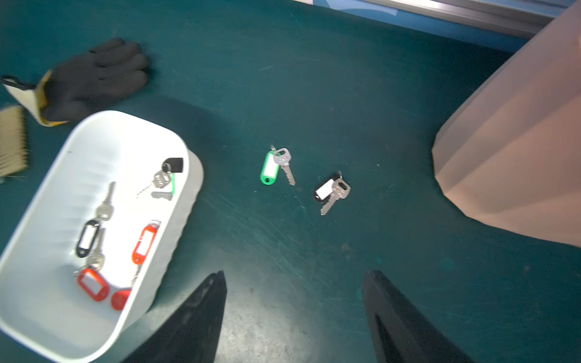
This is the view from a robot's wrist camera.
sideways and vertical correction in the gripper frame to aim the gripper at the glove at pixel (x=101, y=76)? You'd move 0.306 m left and 0.073 m up.
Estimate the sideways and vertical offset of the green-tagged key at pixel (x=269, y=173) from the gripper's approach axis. Shift 0.037 m left and 0.044 m down.
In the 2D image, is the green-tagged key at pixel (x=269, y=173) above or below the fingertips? In the 2D image, the green-tagged key at pixel (x=269, y=173) is above the fingertips.
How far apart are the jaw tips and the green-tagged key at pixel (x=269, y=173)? Something like 0.213 m.
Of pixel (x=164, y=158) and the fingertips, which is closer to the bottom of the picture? The fingertips are nearer the bottom of the picture than pixel (x=164, y=158).
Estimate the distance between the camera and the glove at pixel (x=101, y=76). 0.321 m or so.
